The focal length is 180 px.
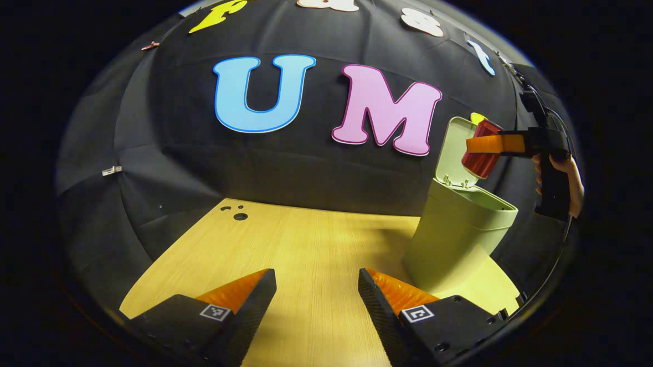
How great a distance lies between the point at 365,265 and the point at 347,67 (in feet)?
2.244

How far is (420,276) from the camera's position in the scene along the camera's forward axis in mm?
348

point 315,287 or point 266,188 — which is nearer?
point 315,287

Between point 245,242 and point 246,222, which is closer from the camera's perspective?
point 245,242

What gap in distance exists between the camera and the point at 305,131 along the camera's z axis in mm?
541

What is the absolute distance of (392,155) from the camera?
0.582 metres

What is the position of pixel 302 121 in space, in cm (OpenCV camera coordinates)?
(-7.2, -22.3, 52.4)

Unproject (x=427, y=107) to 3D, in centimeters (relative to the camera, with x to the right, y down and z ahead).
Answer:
(36.0, -31.3, 50.3)

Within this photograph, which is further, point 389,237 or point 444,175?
point 389,237

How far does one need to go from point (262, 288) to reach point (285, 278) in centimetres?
31.0

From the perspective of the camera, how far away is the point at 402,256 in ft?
1.602

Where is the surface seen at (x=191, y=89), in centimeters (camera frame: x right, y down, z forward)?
(-47.0, -39.9, 40.9)

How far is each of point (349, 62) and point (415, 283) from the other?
76.7 centimetres

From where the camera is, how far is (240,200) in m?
0.706

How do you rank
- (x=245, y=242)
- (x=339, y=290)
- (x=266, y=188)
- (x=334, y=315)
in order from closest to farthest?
1. (x=334, y=315)
2. (x=339, y=290)
3. (x=245, y=242)
4. (x=266, y=188)

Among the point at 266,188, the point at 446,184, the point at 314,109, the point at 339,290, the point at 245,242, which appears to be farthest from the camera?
the point at 266,188

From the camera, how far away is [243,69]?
41.7cm

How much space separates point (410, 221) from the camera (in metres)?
0.723

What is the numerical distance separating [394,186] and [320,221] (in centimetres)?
31.6

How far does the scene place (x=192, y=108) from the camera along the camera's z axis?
0.440m

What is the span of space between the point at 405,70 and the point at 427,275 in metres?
0.713

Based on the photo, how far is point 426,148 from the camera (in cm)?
56.1

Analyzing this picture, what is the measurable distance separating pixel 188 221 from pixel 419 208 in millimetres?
1006
